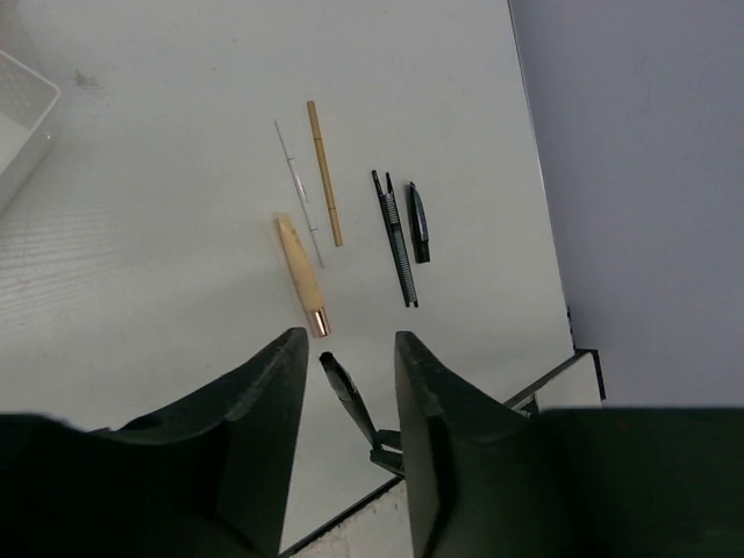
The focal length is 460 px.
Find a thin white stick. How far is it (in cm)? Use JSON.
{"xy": [291, 159], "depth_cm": 45.0}
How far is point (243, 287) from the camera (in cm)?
41.6
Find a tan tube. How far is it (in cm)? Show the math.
Pixel: (300, 267)
Edges: (282, 214), (323, 336)
Span in pixels = sqrt((323 - 282)^2 + (336 - 214)^2) = 129 px
Actual span ≈ 12.6 cm
Depth = focal length * actual span / span in pixels = 460 * 12.6 / 129 = 44.9 cm
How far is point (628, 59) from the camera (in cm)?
64.8
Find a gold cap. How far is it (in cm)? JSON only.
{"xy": [319, 319], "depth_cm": 45.0}
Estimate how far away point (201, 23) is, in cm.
40.3
